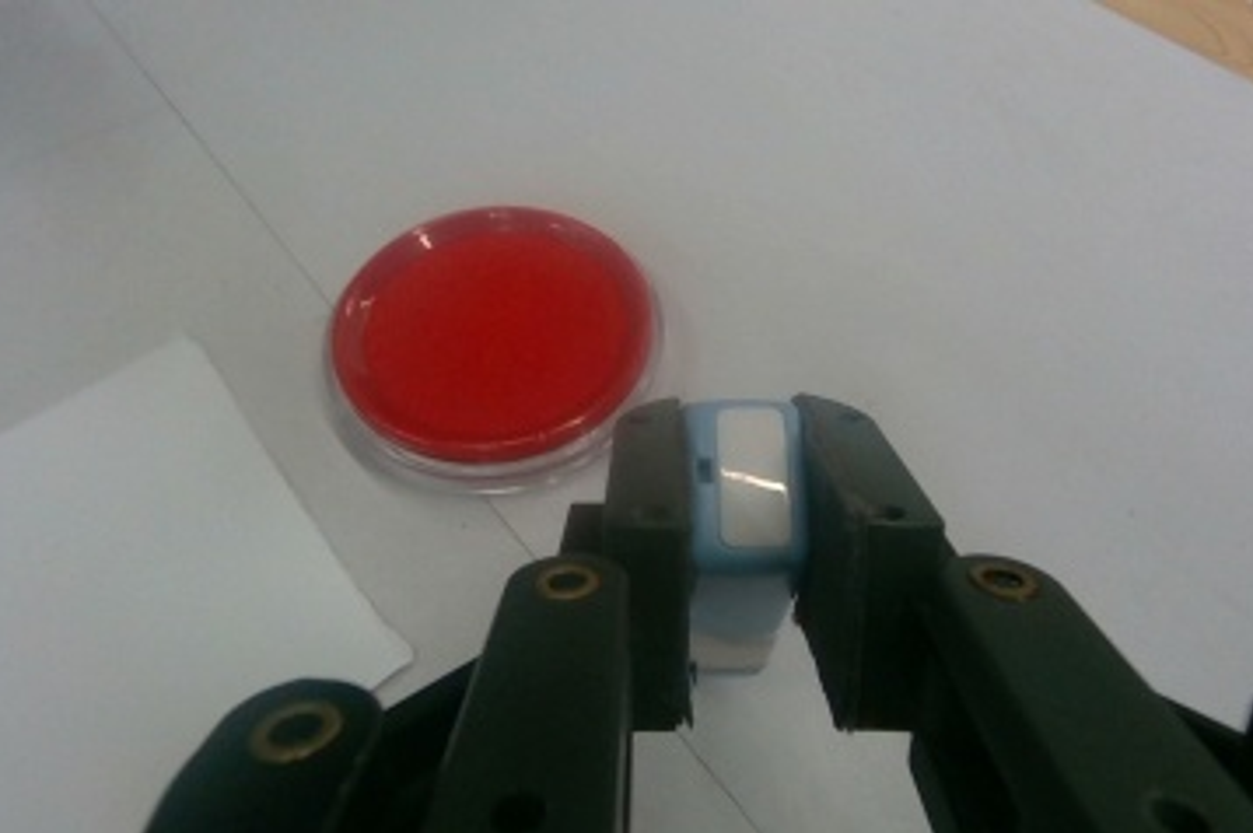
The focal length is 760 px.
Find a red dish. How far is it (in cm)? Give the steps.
Location: (495, 341)
Edge pixels: (388, 447), (601, 235)
Size in pixels = √((601 - 388)² + (447 - 235)²) = 301 px
Physical size ≈ 7.5 cm
Depth = focal length × physical size / size in pixels = 760 × 7.5 / 301 = 18.9 cm
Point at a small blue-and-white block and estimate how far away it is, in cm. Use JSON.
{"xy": [743, 477], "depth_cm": 9.2}
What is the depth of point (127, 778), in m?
0.139
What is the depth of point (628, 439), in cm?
9.3
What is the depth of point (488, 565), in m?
0.163
